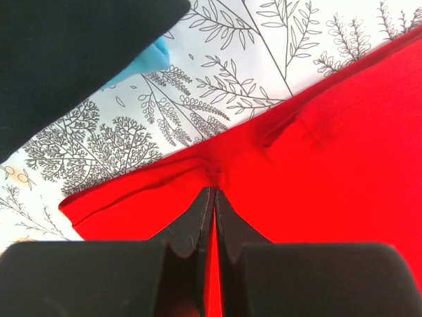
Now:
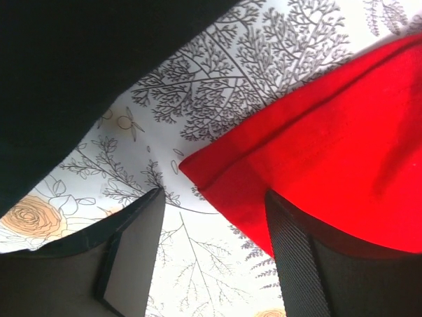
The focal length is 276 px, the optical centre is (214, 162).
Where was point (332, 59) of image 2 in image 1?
[150, 156]
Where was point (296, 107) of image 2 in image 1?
[131, 183]
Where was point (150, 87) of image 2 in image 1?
[37, 159]
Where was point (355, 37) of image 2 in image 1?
[161, 145]
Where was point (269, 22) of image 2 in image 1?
[103, 131]
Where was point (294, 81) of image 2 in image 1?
[128, 166]
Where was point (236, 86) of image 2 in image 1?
[91, 165]
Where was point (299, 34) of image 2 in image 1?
[125, 140]
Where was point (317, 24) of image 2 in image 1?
[134, 135]
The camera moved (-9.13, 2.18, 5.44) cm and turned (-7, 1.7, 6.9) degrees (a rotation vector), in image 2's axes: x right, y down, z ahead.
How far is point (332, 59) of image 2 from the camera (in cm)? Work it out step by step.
Match in image 1: (150, 156)
Lens distortion: small
Without the rotation = (150, 156) rotated by (7, -1.7, -6.9) degrees = (138, 130)
Shift in x = 138 - 332 = -194 px
Pixels from centre = 138 - 214 = -76 px
Depth = (focal length × move right - pixels from centre × move ahead) / shift = (276 × (-9.13) - (-76) × 5.44) / (-194) = (-2519.88 - (-413.44)) / (-194) = -2106.44 / (-194) = 10.9 cm
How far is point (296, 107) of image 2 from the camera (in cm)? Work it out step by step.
Match in image 1: (131, 183)
Lens distortion: small
Without the rotation = (131, 183) rotated by (7, -1.7, -6.9) degrees = (123, 160)
Shift in x = 123 - 296 = -173 px
Pixels from centre = 123 - 214 = -91 px
Depth = (focal length × move right - pixels from centre × move ahead) / shift = (276 × (-9.13) - (-91) × 5.44) / (-173) = (-2519.88 - (-495.04)) / (-173) = -2024.84 / (-173) = 11.7 cm
